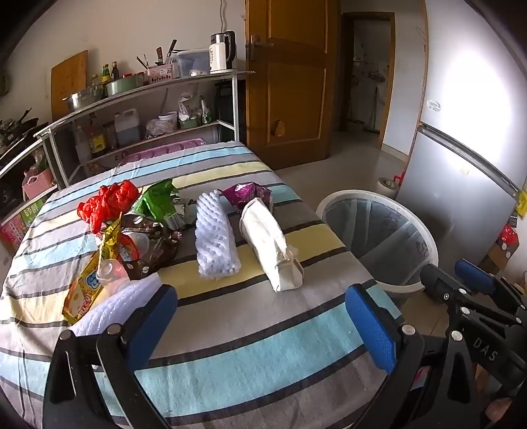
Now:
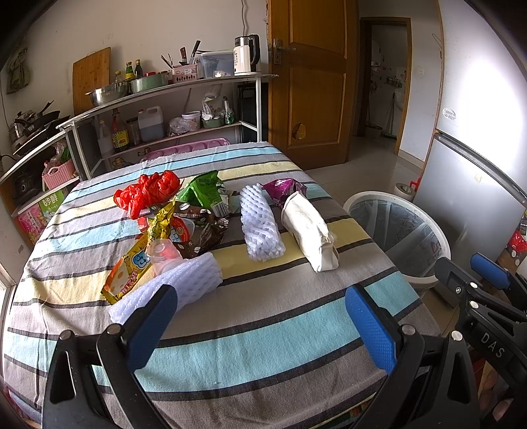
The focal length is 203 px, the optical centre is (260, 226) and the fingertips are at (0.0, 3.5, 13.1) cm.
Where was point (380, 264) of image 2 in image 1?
[354, 278]
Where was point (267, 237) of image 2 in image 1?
[217, 254]
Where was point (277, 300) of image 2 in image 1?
[229, 325]
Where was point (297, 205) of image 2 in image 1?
[254, 214]
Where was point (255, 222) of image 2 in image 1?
[208, 236]
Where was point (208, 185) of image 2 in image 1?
[161, 196]
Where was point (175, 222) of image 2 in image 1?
[123, 240]
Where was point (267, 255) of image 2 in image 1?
[220, 273]
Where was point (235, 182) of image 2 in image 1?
[197, 188]
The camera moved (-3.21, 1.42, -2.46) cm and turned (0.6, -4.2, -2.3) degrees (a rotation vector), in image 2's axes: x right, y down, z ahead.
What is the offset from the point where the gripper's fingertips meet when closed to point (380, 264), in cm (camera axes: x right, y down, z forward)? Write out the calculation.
Match in image 1: (354, 278)
Lens distortion: significant, but it mostly cancels in the depth
Without the rotation = (354, 278) rotated by (-0.6, 4.2, 2.3) degrees = (371, 286)
Disparity in y = 286 - 264 = 22 px
Pixels from centre = 286 - 226 = 60 px
Depth = (focal length × move down - pixels from centre × move ahead) / disparity = (203 × 1.42 - 60 × (-2.46)) / 22 = (288.26 - (-147.6)) / 22 = 435.86 / 22 = 19.8 cm
Right of the camera ≈ 13.5 cm
Down from the camera ≈ 4.2 cm
Offset = (right, down, depth) - fingertips = (13.5, 4.2, 19.8) - (0.0, 3.5, 13.1) = (13.5, 0.7, 6.7) cm
Between the fingers? no
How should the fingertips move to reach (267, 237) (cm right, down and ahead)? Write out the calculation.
Match in image 1: (217, 254)
Lens distortion: small
Without the rotation = (217, 254) rotated by (-0.6, 4.2, 2.3) degrees = (231, 254)
Disparity in x = 231 - 267 = -36 px
Pixels from centre = 231 - 260 = -29 px
Depth = (focal length × move right - pixels from centre × move ahead) / disparity = (203 × (-3.21) - (-29) × (-2.46)) / (-36) = (-651.63 - 71.34) / (-36) = -722.97 / (-36) = 20.1 cm
Right of the camera = (x - centre x) × depth / focal length = (267 - 260) × 20.1 / 203 = 0.7 cm
Down from the camera = (y - centre y) × depth / focal length = (237 - 226) × 20.1 / 203 = 1.1 cm
Offset = (right, down, depth) - fingertips = (0.7, 1.1, 20.1) - (0.0, 3.5, 13.1) = (0.7, -2.4, 7.0) cm
Between the fingers? no
